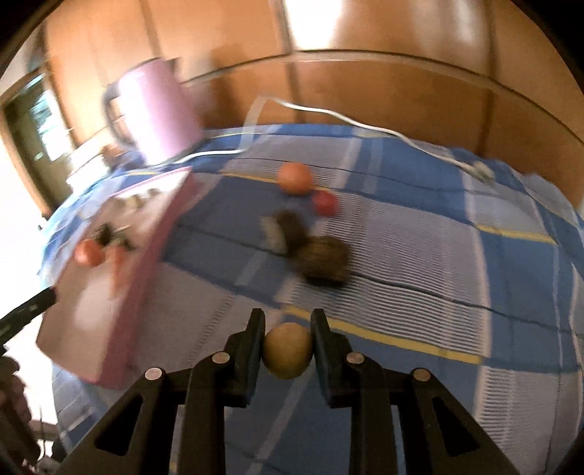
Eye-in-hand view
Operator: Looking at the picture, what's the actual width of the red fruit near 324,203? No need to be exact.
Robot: 3 centimeters
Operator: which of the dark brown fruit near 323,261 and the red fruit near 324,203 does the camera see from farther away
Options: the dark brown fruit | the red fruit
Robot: the red fruit
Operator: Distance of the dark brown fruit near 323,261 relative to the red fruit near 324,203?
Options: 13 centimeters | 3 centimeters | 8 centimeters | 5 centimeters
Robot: 8 centimeters
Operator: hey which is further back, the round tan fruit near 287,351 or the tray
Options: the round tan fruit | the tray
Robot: the tray
